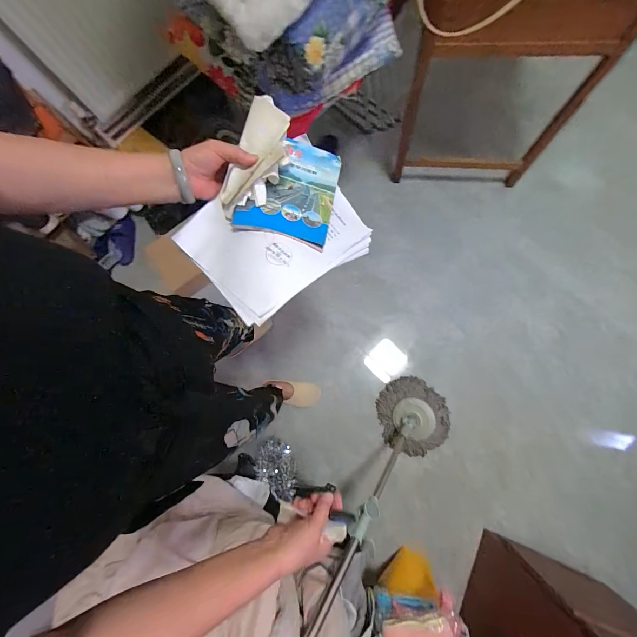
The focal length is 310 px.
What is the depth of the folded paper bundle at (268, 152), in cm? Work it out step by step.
Endpoints: (271, 98), (227, 219)
Real size ≈ 18.5 cm
Size in the image = √((271 - 227)² + (219 - 98)²) = 129 px
Depth = focal length · real size / size in the image = 310 · 18.5 / 129 = 44.5 cm
